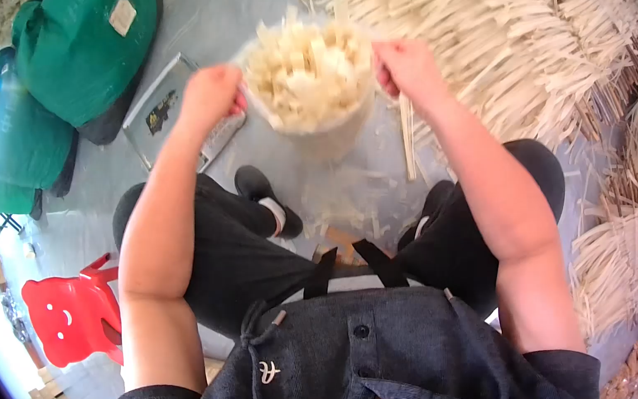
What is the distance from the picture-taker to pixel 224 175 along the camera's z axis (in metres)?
0.742

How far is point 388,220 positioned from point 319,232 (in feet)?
0.644

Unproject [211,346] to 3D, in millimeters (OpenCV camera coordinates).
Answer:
(-150, 206, 288)

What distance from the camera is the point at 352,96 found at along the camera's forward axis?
312mm

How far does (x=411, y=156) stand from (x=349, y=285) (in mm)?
487

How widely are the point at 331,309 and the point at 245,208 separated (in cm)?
34.5

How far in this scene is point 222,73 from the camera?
26.4 cm

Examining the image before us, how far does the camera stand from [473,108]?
2.081ft

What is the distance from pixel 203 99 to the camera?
24.8 cm

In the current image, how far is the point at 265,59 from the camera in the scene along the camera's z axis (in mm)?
339

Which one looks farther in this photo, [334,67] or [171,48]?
[171,48]

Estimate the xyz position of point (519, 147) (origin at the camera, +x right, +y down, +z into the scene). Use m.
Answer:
(0.293, -0.069, 0.280)

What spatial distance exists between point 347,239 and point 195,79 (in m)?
0.565

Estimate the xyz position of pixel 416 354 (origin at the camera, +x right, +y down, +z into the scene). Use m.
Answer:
(0.077, 0.130, 0.169)

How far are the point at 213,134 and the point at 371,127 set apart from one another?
18.35 inches

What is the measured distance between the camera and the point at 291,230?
67.2 cm

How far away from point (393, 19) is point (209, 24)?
680 millimetres

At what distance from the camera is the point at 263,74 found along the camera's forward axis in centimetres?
35.3

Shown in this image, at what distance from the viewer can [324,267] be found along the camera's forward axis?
390 mm
